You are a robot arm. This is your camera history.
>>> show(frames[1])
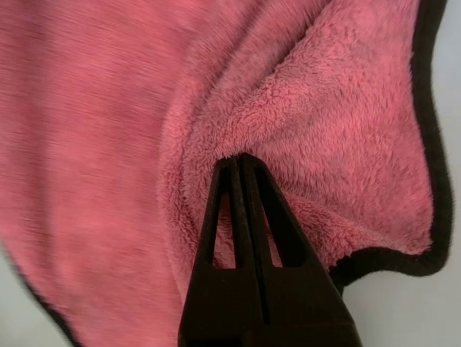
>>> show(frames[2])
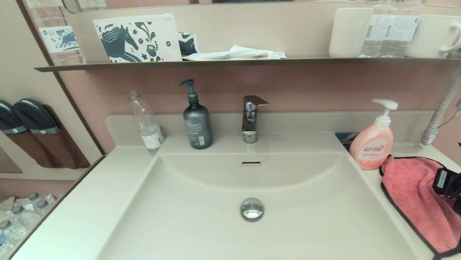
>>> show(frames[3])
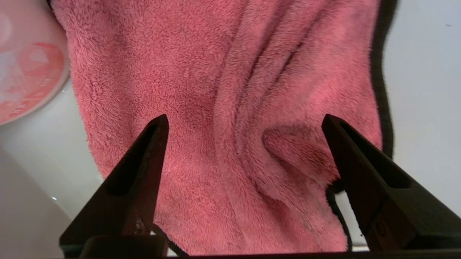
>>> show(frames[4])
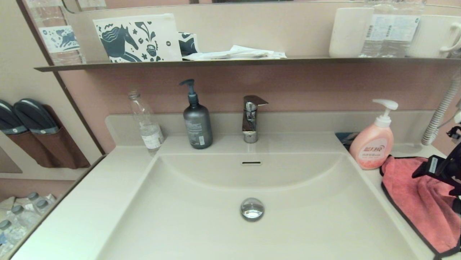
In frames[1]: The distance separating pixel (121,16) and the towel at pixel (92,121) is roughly 4.6 cm.
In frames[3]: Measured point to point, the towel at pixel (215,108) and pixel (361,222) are 10.0 cm apart.
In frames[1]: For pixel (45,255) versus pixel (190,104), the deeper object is pixel (45,255).
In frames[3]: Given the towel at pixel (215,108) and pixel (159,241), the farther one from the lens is the towel at pixel (215,108).
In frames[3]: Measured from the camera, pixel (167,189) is 17.5 cm away.
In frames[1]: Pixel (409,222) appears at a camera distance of 13.1 cm.
